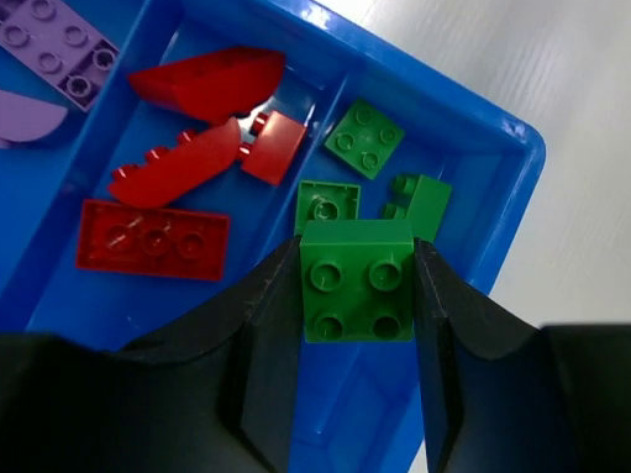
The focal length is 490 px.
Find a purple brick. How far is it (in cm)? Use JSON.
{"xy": [24, 16], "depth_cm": 20.6}
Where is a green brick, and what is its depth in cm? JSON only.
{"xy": [356, 262], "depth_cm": 13.1}
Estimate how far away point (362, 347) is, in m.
0.275
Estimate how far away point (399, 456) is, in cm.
20.2
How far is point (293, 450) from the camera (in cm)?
24.9
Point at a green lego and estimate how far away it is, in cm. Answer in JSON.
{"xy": [364, 138], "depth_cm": 24.9}
